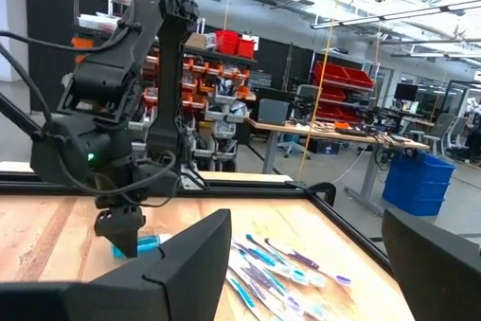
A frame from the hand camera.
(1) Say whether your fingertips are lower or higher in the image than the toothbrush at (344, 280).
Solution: The fingertips are higher in the image.
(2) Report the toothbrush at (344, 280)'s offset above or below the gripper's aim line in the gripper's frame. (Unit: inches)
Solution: Move the gripper 11.7 in down.
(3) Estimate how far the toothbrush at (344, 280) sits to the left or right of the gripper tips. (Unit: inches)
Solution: Should be 3.9 in to the right.
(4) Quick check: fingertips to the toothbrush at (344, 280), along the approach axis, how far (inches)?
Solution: 12.3 in more.
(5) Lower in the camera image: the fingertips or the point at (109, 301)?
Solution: In the camera image, the point at (109, 301) appears lower than the fingertips.
